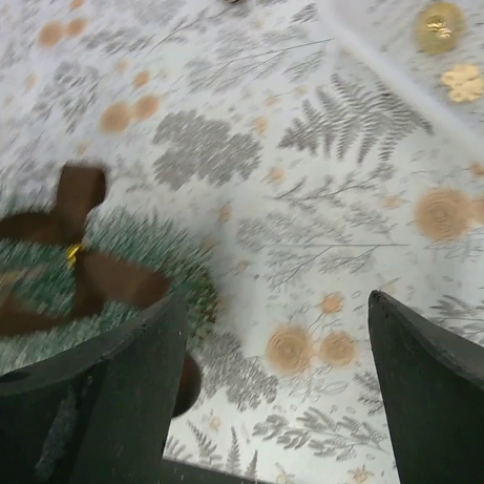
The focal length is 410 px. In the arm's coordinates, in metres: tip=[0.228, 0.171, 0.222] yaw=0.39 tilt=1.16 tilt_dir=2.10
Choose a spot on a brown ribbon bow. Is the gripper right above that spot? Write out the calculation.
Brown ribbon bow: at (104, 277)
Spot straight below the gripper: (360, 337)
Offset right in the image ≈ -0.093 m
Offset up in the image ≈ 0.020 m
Image right, in the arm's axes = (cos(yaw), sin(yaw)) = (cos(0.39), sin(0.39)) = (0.925, 0.380)
Image up, in the arm's axes = (-sin(yaw), cos(yaw)) = (-0.380, 0.925)
Move = offset right × image right + offset up × image up = -0.093 × (0.925, 0.380) + 0.020 × (-0.380, 0.925) = (-0.094, -0.017) m
New position = tip + move = (0.228, 0.171) + (-0.094, -0.017) = (0.134, 0.154) m
Length of the move = √((-0.094)² + (-0.017)²) = 0.096 m
Lined up (within 0.02 m)? 0.096 ≥ 0.02, so no
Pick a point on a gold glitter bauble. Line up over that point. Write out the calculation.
Gold glitter bauble: at (440, 21)
Spot straight below the gripper: (360, 337)
Offset right in the image ≈ 0.089 m
Offset up in the image ≈ 0.256 m
Image right, in the arm's axes = (cos(yaw), sin(yaw)) = (cos(0.39), sin(0.39)) = (0.925, 0.380)
Image up, in the arm's axes = (-sin(yaw), cos(yaw)) = (-0.380, 0.925)
Move = offset right × image right + offset up × image up = 0.089 × (0.925, 0.380) + 0.256 × (-0.380, 0.925) = (-0.015, 0.271) m
New position = tip + move = (0.228, 0.171) + (-0.015, 0.271) = (0.213, 0.442) m
Length of the move = √((-0.015)² + 0.271²) = 0.271 m
Lined up to begin with (within 0.02 m)? 0.271 ≥ 0.02, so no
